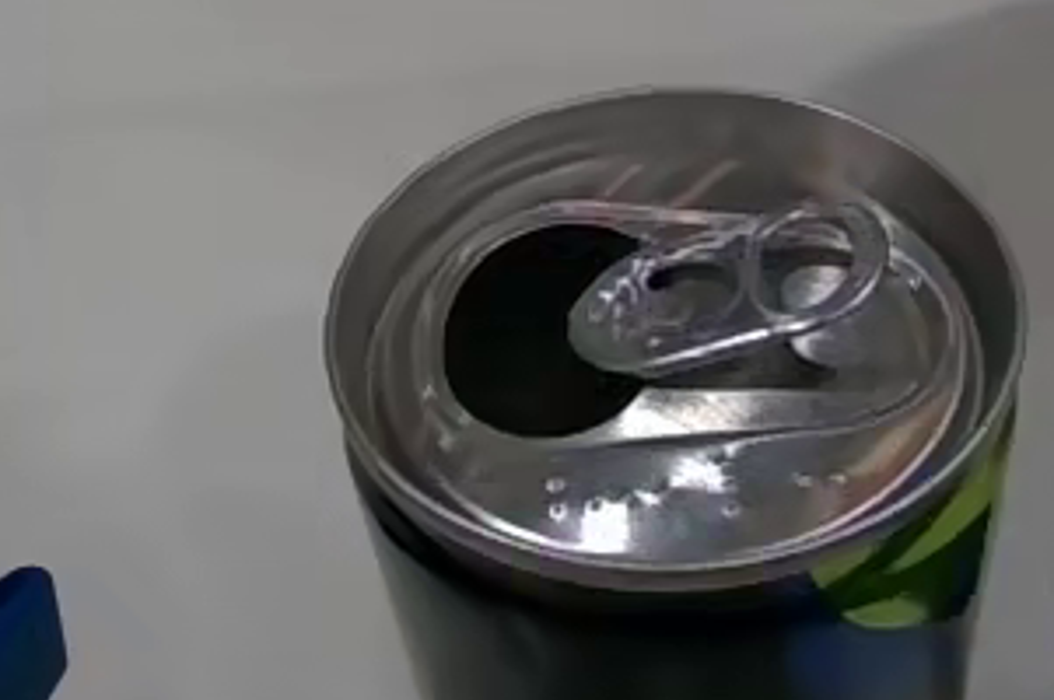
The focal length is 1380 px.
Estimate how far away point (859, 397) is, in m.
0.10
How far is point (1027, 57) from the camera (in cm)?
30.1
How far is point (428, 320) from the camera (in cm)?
10.7
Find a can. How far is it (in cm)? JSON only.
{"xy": [677, 589], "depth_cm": 8.7}
